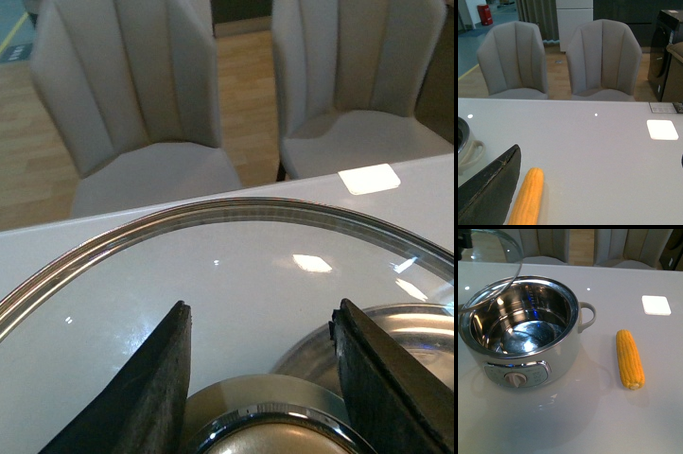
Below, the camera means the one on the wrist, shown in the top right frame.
The lateral offset of the corn at column 527, row 196 from the gripper fingertips is 4.8in left.
To be level with the corn at column 527, row 196, the gripper must still advance 6.8in.
